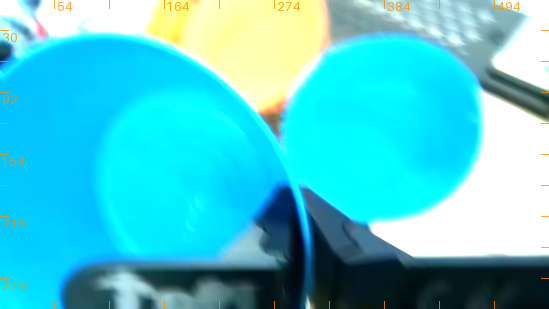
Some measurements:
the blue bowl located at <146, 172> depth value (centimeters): 14
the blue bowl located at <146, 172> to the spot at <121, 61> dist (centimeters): 6
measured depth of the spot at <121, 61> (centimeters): 10
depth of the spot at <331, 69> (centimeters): 19
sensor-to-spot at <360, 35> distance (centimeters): 24
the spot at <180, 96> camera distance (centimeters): 12
